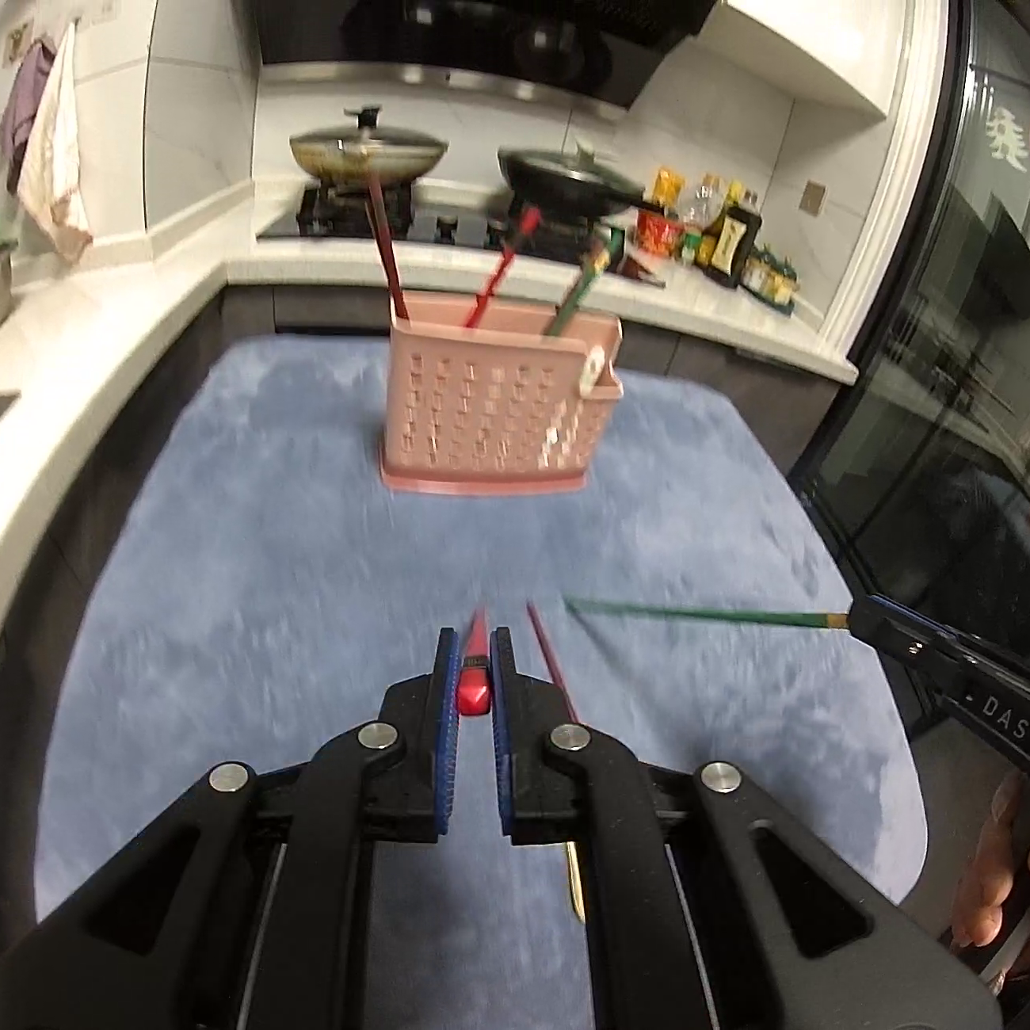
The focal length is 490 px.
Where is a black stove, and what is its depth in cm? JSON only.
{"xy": [329, 212], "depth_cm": 77.9}
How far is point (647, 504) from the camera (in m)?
0.442
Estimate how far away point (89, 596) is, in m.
0.361
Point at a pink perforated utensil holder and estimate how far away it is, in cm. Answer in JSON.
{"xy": [501, 406], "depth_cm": 35.5}
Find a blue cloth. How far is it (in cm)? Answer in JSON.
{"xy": [268, 588], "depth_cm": 31.5}
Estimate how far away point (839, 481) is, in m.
1.032
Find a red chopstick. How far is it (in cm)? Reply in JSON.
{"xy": [532, 216], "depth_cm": 31.9}
